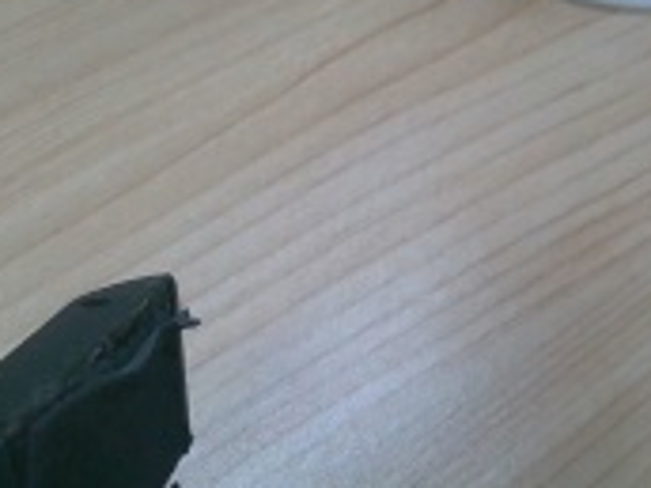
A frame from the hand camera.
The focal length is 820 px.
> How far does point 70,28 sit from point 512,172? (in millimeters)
111 mm
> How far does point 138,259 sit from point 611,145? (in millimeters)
96 mm
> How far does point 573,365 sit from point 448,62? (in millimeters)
78 mm
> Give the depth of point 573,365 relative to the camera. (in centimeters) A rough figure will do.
14 cm
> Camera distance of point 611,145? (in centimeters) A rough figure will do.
16 cm
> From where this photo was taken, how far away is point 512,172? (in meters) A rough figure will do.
0.16 m
